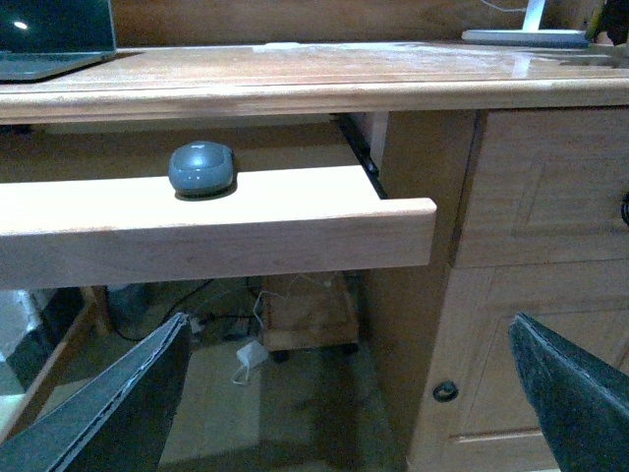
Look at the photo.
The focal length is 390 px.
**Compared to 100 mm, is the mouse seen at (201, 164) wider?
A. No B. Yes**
A.

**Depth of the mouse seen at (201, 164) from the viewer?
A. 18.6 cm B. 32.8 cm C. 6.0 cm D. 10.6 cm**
B.

